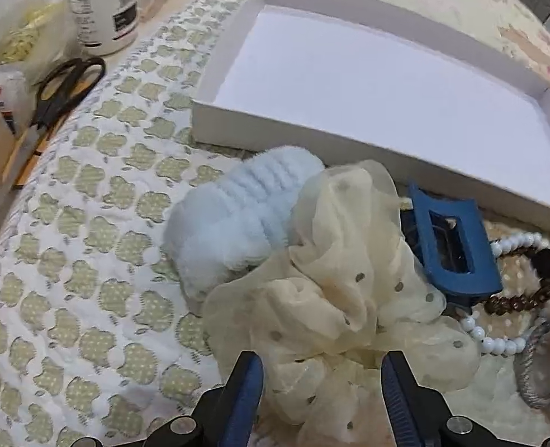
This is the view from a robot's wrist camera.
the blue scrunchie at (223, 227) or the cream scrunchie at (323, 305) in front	The cream scrunchie
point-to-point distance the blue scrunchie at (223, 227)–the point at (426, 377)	109 mm
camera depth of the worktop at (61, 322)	143 mm
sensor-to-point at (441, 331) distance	135 mm
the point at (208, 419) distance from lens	76 mm
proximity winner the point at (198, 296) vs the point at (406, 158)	The point at (198, 296)
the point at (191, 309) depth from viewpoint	155 mm
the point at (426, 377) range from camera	129 mm
